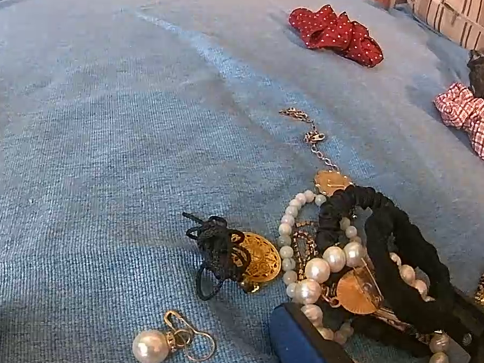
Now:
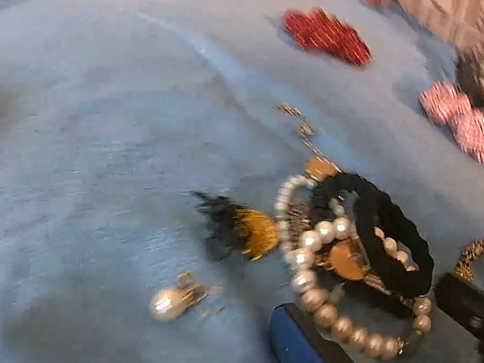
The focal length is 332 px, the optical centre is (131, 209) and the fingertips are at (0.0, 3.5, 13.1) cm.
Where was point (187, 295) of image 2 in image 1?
[171, 339]
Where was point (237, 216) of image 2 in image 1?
[234, 242]
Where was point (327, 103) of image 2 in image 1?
[337, 107]
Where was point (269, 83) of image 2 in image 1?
[274, 85]
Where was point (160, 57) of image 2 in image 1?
[155, 58]
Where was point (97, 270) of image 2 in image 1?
[74, 301]
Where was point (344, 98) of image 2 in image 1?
[354, 101]
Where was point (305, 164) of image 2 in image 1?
[313, 176]
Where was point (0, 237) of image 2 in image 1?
out of view
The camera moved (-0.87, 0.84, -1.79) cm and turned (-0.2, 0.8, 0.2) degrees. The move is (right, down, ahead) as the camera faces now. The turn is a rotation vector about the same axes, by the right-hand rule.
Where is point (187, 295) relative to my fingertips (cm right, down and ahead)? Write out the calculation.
Match in image 1: (171, 339)
Lens distortion: too large to triangulate
Estimated depth ≈ 12.5 cm
Right of the camera ≈ 2.2 cm
Down from the camera ≈ 3.4 cm
From the fingertips = (right, down, depth) − fingertips = (2.2, 3.4, 12.5) − (0.0, 3.5, 13.1) = (2.2, -0.1, -0.6) cm
Would the fingertips close on that exact spot? maybe
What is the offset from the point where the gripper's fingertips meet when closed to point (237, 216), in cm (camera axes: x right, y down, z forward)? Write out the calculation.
Match in image 1: (234, 242)
Lens distortion: small
Corrected for the turn = (234, 242) rotated by (0.2, -0.8, -0.2) degrees = (229, 240)
Parallax in y = 240 − 216 = 24 px
Pixels from centre = 240 − 209 = 31 px
Depth = (focal length × move down − pixels from centre × move ahead) ÷ parallax = (332 × 0.84 − 31 × (-1.79)) ÷ 24 = (278.88 − (-55.49)) ÷ 24 = 334.37 ÷ 24 = 13.9 cm
Right of the camera ≈ 4.6 cm
Down from the camera ≈ 0.3 cm
From the fingertips = (right, down, depth) − fingertips = (4.6, 0.3, 13.9) − (0.0, 3.5, 13.1) = (4.6, -3.2, 0.8) cm
Would the fingertips close on that exact spot? no
